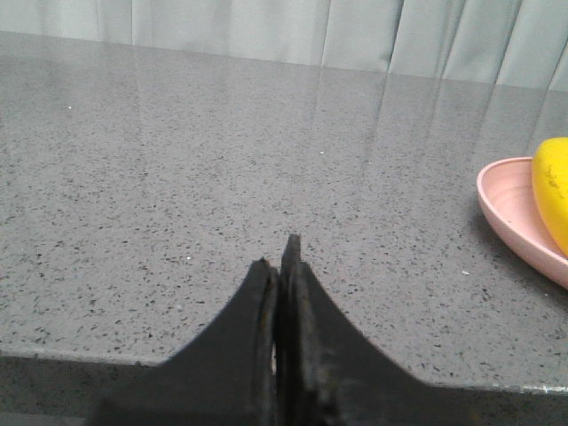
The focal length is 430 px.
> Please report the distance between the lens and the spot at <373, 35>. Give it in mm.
727
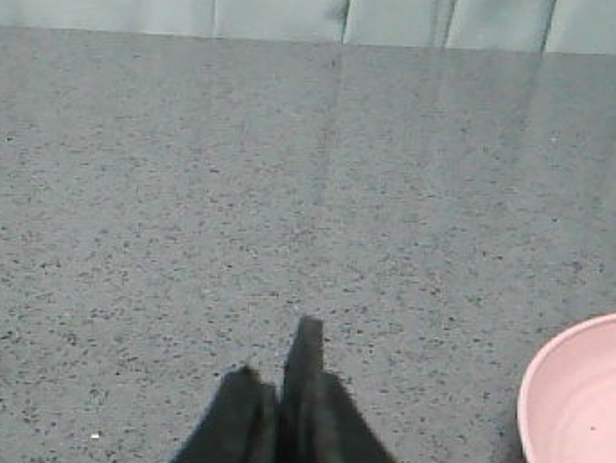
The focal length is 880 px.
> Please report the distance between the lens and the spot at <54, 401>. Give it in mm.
348
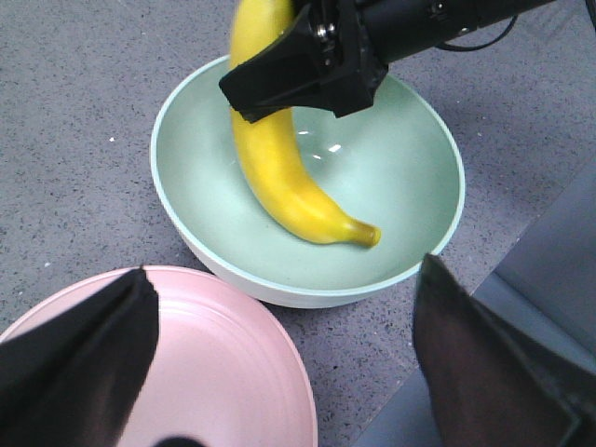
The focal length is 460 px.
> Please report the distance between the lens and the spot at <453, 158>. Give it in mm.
294
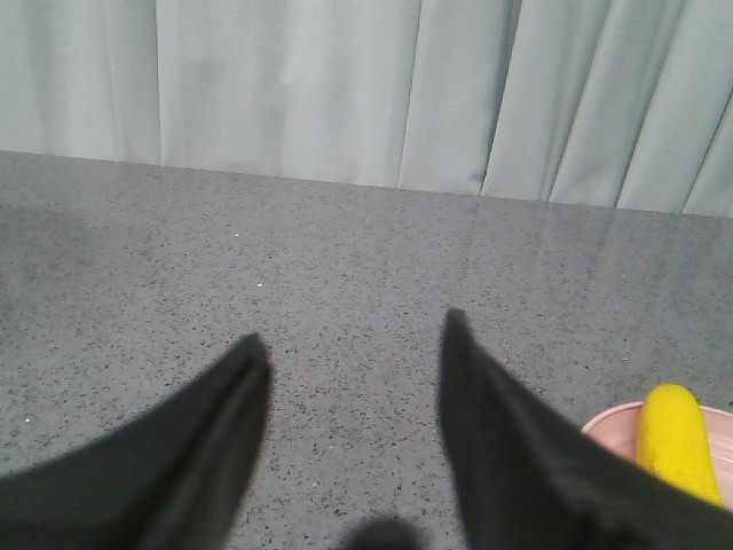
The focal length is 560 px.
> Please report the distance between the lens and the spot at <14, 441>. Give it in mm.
338
